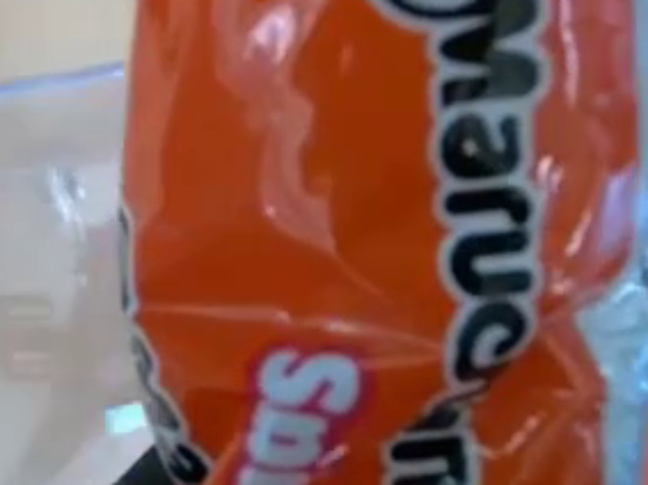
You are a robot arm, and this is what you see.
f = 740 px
Question: Find the distance between the orange packet seen at 417,351 and the camera. Report lengths in m. Leave out the unit.
Answer: 0.058

Question: Say the depth of pixel 184,433. Report lengths in m. Leave out the unit.
Answer: 0.062

Question: Please tell me whether pixel 250,207 or pixel 19,131 is farther from the camera.
Answer: pixel 19,131

Question: Order pixel 76,428 and pixel 156,312 by distance to the camera: which is closest?
Answer: pixel 156,312

Question: Tell me how far into the scene pixel 225,456 sits, measured from the camera. Report lengths in m. Leave out the unit.
Answer: 0.059

Question: I want to know how far pixel 486,344 is from the camera. Report lengths in m. Leave out the unit.
Answer: 0.059

